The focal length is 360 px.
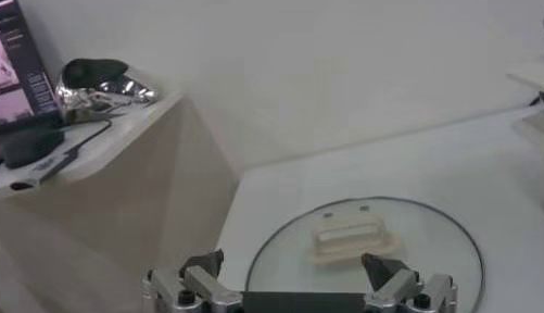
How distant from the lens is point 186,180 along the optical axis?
83.2 centimetres

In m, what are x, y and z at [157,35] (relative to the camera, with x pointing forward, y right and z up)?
(0.695, -0.217, 0.230)

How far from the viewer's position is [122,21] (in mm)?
692

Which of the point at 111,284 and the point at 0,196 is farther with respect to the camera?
the point at 111,284

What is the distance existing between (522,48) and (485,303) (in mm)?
490

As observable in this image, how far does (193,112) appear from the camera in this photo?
756mm

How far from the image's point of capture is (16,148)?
1.707 ft

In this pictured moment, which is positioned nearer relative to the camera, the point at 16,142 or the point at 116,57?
the point at 16,142

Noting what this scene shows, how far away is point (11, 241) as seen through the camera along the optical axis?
0.98 meters

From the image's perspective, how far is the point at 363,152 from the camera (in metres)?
0.69

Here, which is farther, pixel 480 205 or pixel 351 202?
pixel 351 202

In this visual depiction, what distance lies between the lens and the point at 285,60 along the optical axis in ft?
2.24

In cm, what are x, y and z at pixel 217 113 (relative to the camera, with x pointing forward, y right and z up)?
(75.0, -11.2, 8.8)

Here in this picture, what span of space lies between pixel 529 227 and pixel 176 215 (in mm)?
720

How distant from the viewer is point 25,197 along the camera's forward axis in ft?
2.99

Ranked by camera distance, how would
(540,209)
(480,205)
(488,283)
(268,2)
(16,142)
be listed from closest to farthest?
(488,283)
(540,209)
(480,205)
(16,142)
(268,2)

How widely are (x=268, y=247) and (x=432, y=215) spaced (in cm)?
23.2

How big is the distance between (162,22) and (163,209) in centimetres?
43.1

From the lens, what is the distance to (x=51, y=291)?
3.438ft

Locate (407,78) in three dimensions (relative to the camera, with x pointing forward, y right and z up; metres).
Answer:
(0.667, 0.254, 0.145)

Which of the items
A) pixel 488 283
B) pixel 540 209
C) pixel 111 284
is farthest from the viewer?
pixel 111 284

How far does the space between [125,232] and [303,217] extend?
57.3cm

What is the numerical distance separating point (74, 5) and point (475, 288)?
2.601 ft
